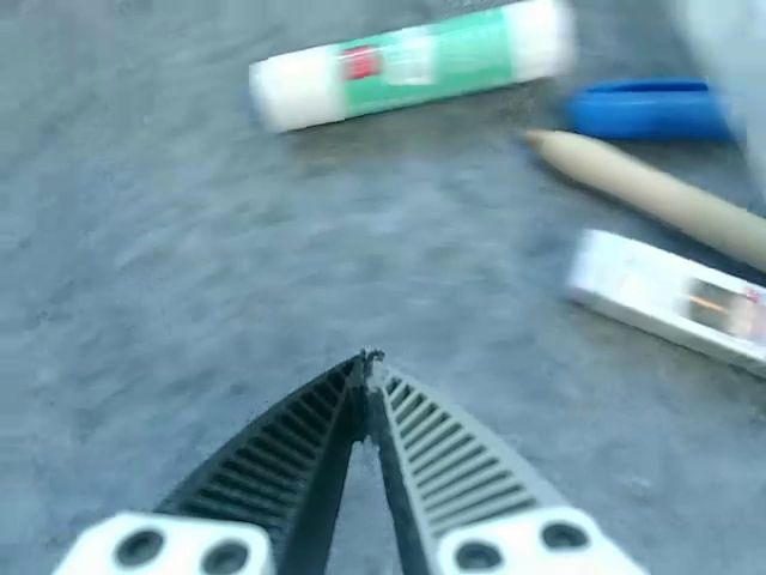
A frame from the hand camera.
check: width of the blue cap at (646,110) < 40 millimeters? Yes.
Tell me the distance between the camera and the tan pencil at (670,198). 143 millimeters.
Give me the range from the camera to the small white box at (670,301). 136 millimeters.
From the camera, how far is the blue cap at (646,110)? 148 millimeters.
